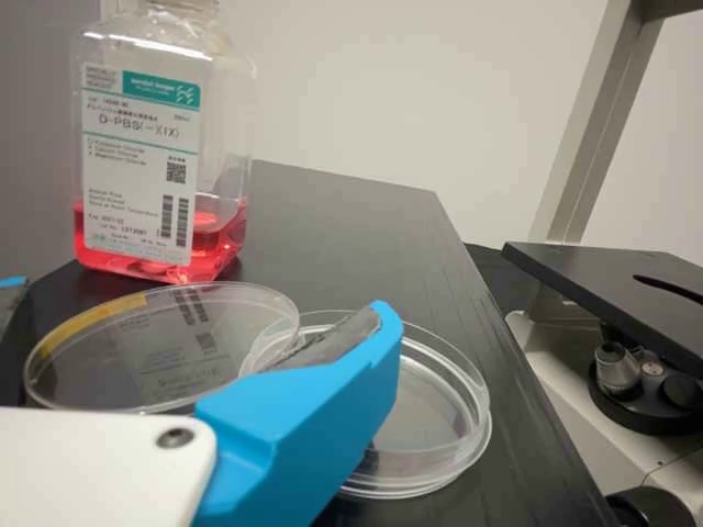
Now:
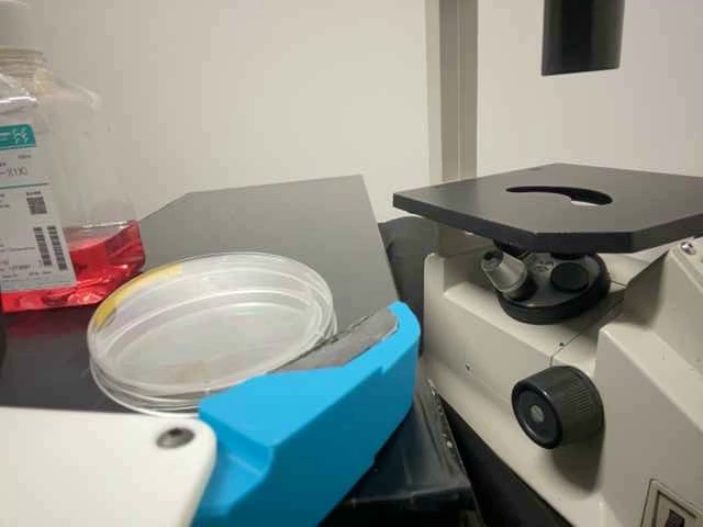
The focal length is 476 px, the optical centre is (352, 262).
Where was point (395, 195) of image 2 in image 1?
[509, 245]
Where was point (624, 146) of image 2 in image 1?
[683, 230]
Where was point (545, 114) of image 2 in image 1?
[617, 176]
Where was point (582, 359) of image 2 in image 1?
[684, 489]
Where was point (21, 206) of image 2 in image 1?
[158, 169]
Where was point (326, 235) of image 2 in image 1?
[426, 266]
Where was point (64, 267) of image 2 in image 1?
[182, 244]
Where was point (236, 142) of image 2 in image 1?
[303, 115]
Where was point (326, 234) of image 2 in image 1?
[425, 265]
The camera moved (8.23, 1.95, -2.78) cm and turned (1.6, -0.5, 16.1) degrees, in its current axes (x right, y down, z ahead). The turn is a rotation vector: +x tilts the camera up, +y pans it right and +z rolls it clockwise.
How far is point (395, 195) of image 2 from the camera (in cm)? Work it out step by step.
Match in image 1: (509, 245)
Lens distortion: small
Without the rotation = (509, 245) rotated by (-1.6, 0.5, -16.1) degrees = (504, 215)
Disparity in x = 504 - 395 = 109 px
Pixels from centre = 504 - 352 = 152 px
Depth = (focal length · move right - pixels from centre · move ahead) / disparity = (476 · 8.23 - 152 · (-2.78)) / 109 = (3917.48 - (-422.56)) / 109 = 4340.04 / 109 = 39.8 cm
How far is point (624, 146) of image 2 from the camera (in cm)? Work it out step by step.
Match in image 1: (683, 230)
Lens distortion: small
Without the rotation = (683, 230) rotated by (-1.6, 0.5, -16.1) degrees = (668, 152)
Disparity in x = 668 - 624 = 44 px
Pixels from centre = 668 - 352 = 316 px
Depth = (focal length · move right - pixels from centre · move ahead) / disparity = (476 · 8.23 - 316 · (-2.78)) / 44 = (3917.48 - (-878.48)) / 44 = 4795.96 / 44 = 109.0 cm
